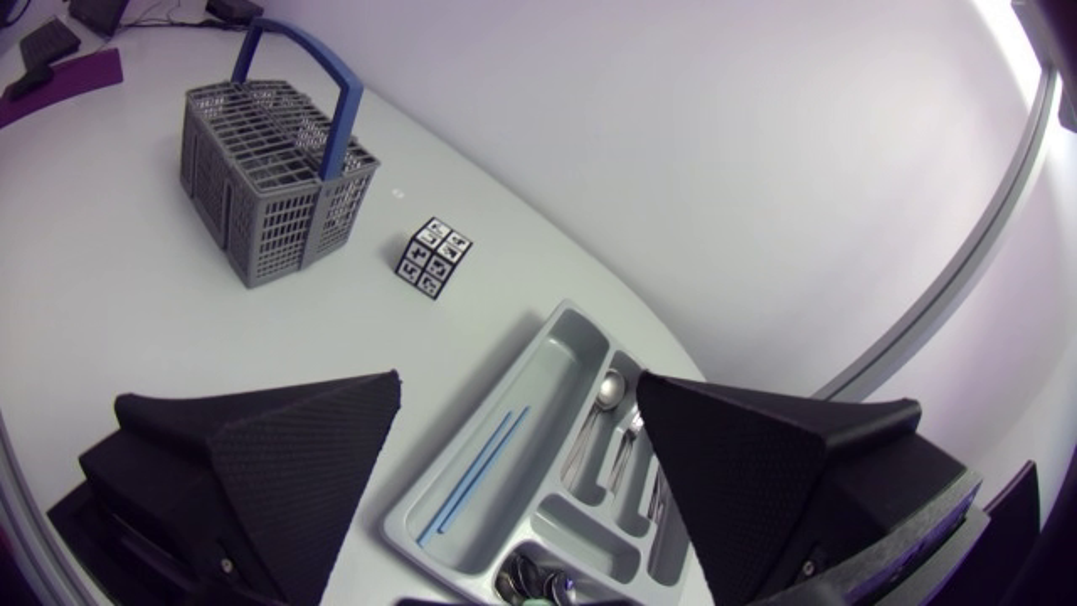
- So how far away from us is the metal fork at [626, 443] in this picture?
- 435 mm
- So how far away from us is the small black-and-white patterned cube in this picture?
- 410 mm
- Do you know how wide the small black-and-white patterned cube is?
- 59 mm
